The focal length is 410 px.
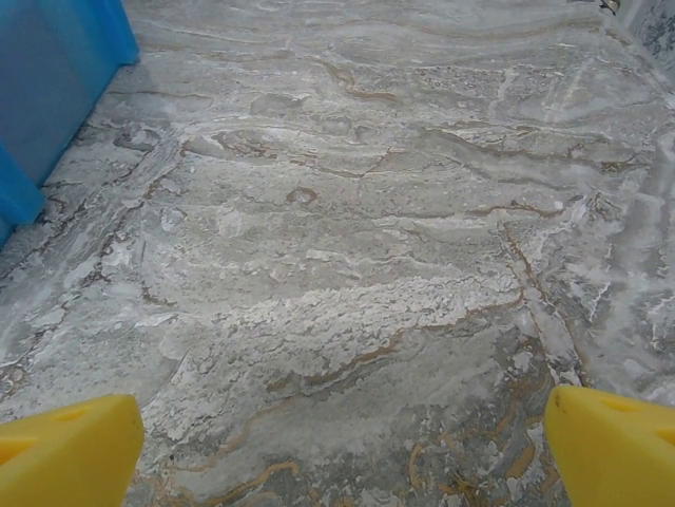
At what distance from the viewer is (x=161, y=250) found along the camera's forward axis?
18.3 centimetres

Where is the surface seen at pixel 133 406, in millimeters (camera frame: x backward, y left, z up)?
(-92, 46, -34)

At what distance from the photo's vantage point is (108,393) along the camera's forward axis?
147 mm

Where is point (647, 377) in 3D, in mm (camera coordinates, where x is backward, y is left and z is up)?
(-148, -112, -45)

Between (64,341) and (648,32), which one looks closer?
(64,341)

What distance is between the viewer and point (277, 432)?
0.455 ft

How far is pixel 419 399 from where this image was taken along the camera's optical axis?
14.5 cm

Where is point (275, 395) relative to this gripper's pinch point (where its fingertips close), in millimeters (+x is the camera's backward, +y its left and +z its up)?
(-53, 24, -15)

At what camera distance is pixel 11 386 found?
5.84 inches

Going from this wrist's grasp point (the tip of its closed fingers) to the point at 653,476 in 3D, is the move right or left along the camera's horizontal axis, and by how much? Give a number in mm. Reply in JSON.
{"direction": "right", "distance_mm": 48}

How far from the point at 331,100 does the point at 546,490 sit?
216mm

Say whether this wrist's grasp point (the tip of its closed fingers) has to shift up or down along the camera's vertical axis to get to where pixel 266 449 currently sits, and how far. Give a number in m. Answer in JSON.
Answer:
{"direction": "down", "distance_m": 0.029}

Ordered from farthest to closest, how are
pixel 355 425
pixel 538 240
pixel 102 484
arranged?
1. pixel 538 240
2. pixel 355 425
3. pixel 102 484

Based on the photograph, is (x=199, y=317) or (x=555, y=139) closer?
(x=199, y=317)

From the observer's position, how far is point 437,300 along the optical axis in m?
0.167

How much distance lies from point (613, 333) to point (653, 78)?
19.7 centimetres

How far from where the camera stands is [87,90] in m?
0.232

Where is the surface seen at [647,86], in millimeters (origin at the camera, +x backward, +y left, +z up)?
(-255, -192, 105)

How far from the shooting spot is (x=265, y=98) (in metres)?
0.249

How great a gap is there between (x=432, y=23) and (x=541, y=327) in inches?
9.64

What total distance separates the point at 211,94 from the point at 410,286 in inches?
6.91

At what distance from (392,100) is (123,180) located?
15.7 centimetres

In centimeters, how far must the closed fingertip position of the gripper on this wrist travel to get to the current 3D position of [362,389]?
5.6

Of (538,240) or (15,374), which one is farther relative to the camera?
(538,240)

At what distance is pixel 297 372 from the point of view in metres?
0.151

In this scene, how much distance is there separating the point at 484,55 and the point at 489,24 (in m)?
0.045

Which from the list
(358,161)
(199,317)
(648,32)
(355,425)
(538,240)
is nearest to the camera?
(355,425)
